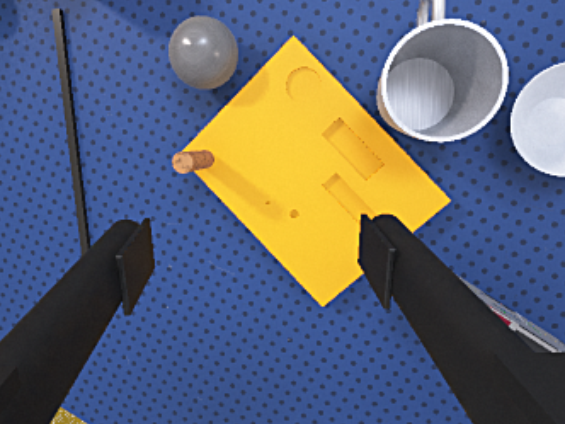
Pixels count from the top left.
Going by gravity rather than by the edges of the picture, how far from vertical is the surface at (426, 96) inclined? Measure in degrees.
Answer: 90°
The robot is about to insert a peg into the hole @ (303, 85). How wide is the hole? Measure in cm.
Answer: 3.4 cm
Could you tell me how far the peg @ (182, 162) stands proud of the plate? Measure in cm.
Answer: 6.8 cm
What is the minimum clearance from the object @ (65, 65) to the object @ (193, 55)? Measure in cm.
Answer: 13.4 cm
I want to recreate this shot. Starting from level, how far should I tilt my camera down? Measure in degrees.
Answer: 78°
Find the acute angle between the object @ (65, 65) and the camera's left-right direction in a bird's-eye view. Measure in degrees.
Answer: 87°
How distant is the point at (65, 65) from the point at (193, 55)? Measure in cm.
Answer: 17.7 cm
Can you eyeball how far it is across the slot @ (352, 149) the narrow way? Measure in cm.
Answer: 2.4 cm
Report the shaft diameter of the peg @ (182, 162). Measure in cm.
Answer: 1.9 cm
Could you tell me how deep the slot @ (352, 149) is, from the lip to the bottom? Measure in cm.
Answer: 0.7 cm
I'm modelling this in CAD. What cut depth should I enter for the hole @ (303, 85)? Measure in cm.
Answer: 0.3 cm
